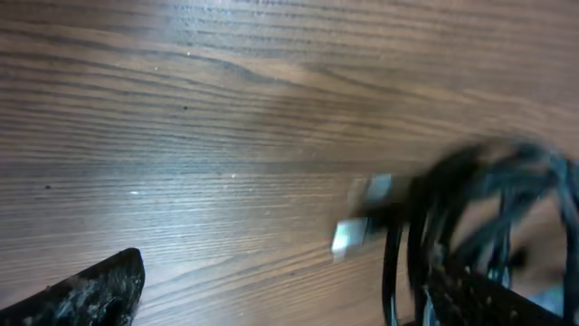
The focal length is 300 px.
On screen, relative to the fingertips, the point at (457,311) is lower.
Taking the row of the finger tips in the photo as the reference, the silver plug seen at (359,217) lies above it.
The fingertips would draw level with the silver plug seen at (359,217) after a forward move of 167 millimetres.
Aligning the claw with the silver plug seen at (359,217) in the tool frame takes 69 millimetres to the right and 104 millimetres down.
